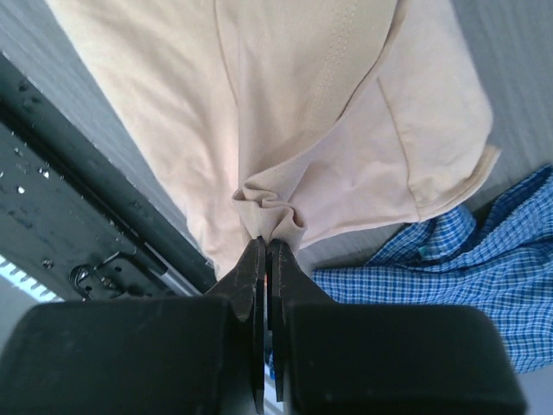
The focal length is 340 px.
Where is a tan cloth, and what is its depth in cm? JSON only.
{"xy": [344, 91], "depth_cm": 20.5}
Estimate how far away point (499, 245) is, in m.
0.280
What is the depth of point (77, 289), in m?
0.325
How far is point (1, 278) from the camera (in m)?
0.325
